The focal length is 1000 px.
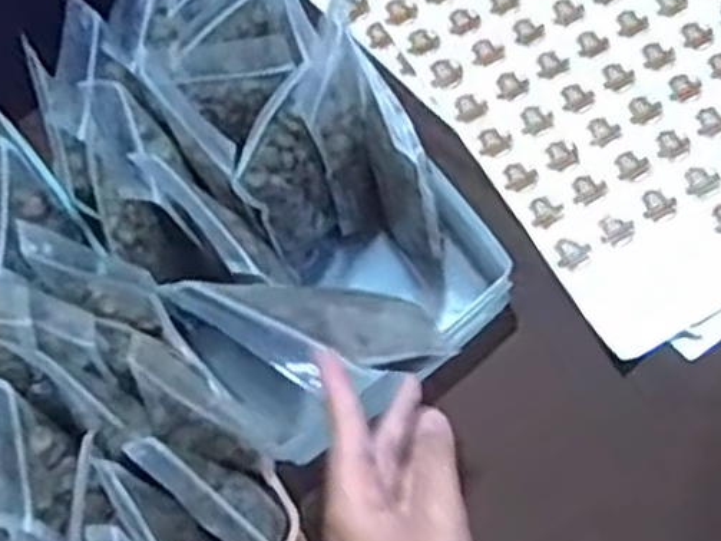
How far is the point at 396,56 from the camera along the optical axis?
851mm

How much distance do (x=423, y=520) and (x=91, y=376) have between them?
29.5cm

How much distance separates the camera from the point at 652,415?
670 mm

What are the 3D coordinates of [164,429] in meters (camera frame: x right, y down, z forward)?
(-0.108, 0.091, 0.605)

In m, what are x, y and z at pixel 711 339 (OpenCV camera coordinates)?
(0.251, 0.049, 0.689)

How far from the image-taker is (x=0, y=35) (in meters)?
0.78

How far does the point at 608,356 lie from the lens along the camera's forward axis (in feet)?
2.27

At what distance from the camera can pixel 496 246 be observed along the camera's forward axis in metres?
0.70

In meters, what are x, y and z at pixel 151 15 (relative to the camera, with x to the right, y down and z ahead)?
(-0.134, -0.170, 0.732)

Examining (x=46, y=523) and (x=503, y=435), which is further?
(x=503, y=435)

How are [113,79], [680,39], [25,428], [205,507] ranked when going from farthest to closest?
1. [680,39]
2. [113,79]
3. [25,428]
4. [205,507]

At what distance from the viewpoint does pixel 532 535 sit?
2.099 ft

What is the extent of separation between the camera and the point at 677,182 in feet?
2.44

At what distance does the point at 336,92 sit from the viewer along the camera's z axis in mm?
703

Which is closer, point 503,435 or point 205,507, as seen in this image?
point 205,507

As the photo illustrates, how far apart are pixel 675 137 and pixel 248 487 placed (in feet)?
1.36

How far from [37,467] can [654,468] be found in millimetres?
376

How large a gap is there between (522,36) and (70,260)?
397mm

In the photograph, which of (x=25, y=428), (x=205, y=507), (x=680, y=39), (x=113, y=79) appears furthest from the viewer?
(x=680, y=39)

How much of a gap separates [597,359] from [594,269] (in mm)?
74

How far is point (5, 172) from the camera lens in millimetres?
686

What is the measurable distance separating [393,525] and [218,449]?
0.679 ft

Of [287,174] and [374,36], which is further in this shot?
[374,36]
